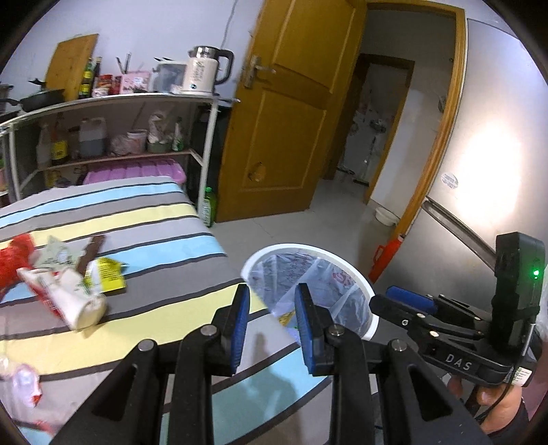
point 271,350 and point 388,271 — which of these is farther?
point 388,271

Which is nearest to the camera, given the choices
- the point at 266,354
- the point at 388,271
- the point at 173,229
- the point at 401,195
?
the point at 266,354

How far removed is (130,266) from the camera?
215 millimetres

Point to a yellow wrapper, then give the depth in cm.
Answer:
(106, 274), 16.9 cm

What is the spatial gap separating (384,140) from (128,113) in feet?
11.706

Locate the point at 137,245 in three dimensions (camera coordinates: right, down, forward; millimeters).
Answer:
(-183, 14, 246)

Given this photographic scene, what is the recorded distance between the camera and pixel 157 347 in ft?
0.215

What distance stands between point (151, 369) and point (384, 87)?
341.8 centimetres

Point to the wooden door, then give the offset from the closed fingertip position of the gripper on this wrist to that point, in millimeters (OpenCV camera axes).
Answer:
(284, 113), offset (78, -727, 925)

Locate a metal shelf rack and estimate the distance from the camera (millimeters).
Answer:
[130,157], 864 millimeters

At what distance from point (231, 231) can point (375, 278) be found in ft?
2.856

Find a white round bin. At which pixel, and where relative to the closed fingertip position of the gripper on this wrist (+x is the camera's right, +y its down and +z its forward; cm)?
[356,274], offset (16.7, 4.2, 25.1)

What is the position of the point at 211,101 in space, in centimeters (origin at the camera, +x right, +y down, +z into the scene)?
(-25.6, -57.6, 74.7)

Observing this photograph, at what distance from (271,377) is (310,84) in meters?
1.348

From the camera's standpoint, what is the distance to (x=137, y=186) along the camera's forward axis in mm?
374

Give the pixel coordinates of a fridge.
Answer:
(486, 178)

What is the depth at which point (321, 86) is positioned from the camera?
3.449ft

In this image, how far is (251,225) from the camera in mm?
1335

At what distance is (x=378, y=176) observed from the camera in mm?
2162

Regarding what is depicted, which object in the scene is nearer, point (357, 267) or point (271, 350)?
point (271, 350)

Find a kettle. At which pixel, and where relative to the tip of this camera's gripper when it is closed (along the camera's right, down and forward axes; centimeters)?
(204, 74), offset (-27.1, -68.9, 50.9)

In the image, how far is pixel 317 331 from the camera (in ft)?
0.256

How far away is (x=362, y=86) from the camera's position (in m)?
2.215
